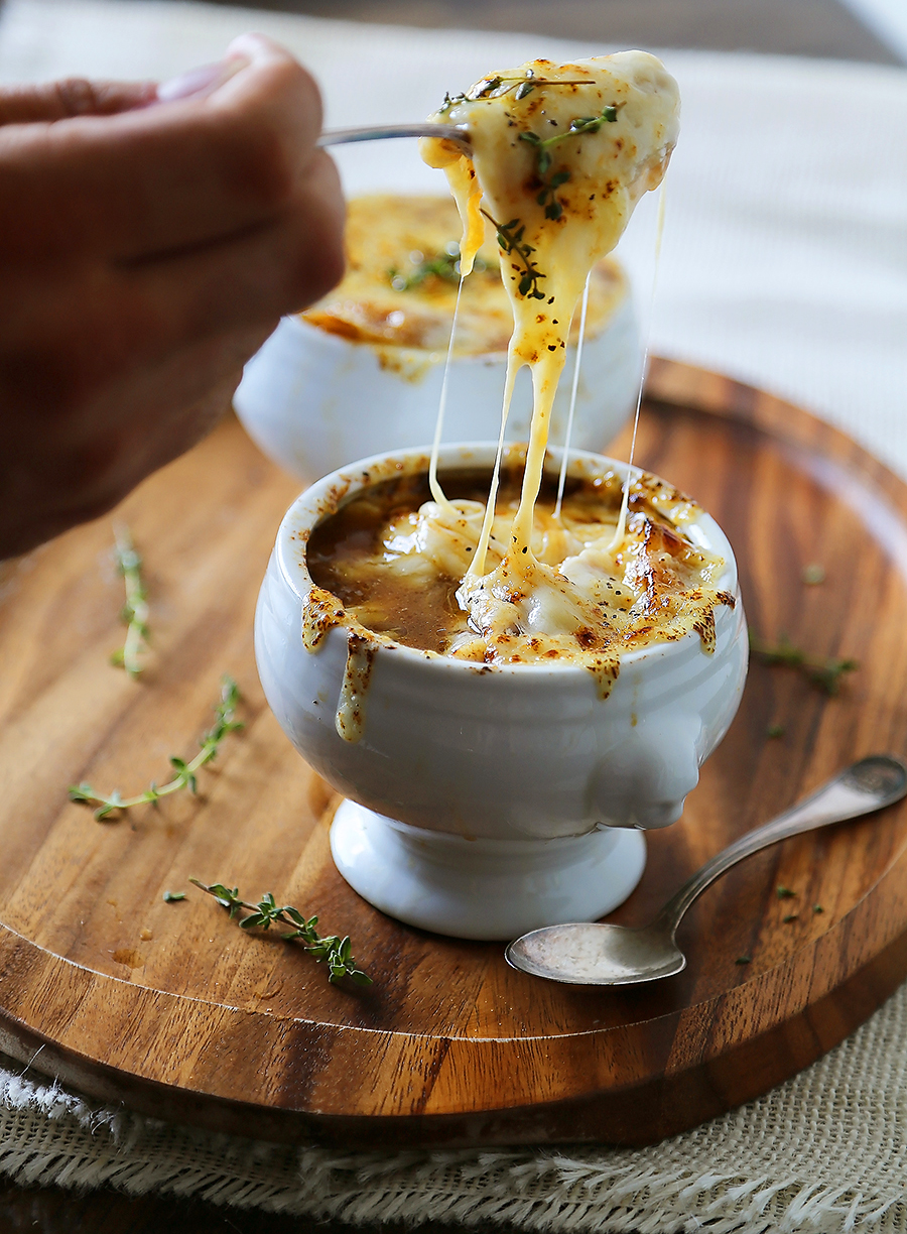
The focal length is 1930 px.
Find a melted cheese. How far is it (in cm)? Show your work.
Position in the image: (550, 235)
Endpoints: (491, 629), (580, 62)
Span in pixels = sqrt((580 - 491)^2 + (629 - 62)^2) = 574 px
Real span ≈ 13.3 cm
Depth = focal length * real span / span in pixels = 1930 * 13.3 / 574 = 44.7 cm
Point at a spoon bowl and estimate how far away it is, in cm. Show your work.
Position in the image: (598, 954)
Endpoints: (506, 953), (685, 957)
Span in pixels = sqrt((685 - 506)^2 + (957 - 953)^2) = 179 px
Real span ≈ 4.3 cm
Depth = focal length * real span / span in pixels = 1930 * 4.3 / 179 = 46.4 cm
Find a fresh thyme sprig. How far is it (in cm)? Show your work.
Position in the image: (297, 930)
Endpoints: (190, 879), (370, 978)
Span in pixels = sqrt((370 - 190)^2 + (978 - 879)^2) = 205 px
Real span ≈ 5.0 cm
Depth = focal length * real span / span in pixels = 1930 * 5.0 / 205 = 47.1 cm
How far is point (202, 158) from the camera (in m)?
0.374
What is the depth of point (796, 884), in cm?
50.1
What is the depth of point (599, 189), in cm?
44.5
